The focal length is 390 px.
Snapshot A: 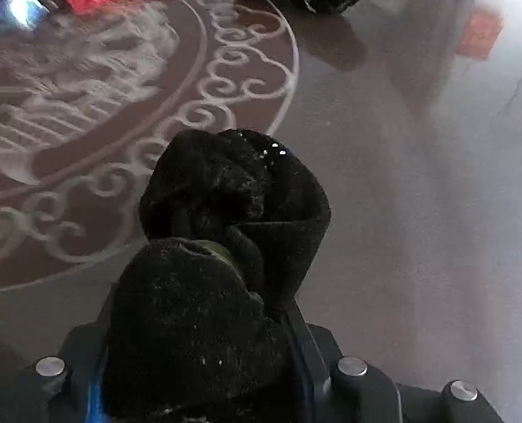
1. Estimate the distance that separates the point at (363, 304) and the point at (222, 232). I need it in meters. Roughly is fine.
0.06
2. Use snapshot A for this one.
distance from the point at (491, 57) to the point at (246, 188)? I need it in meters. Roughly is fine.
0.24
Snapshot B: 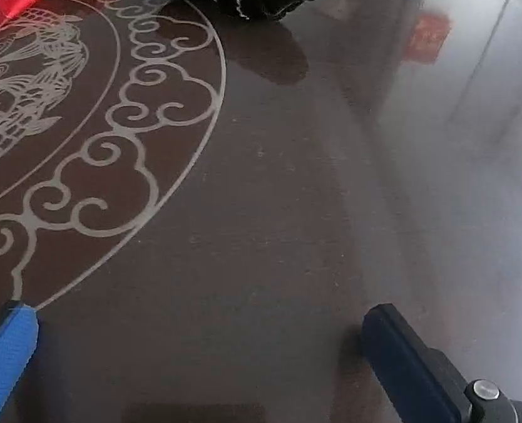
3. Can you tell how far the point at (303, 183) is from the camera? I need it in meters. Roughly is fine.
0.15
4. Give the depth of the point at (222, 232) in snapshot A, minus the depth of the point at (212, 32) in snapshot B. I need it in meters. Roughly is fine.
-0.09
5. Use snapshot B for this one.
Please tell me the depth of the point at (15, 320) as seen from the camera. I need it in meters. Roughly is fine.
0.09
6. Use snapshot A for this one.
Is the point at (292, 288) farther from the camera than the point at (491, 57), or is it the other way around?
point at (491, 57)
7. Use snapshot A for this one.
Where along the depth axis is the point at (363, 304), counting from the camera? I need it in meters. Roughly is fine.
0.14
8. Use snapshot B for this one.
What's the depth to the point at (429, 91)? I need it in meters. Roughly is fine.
0.20
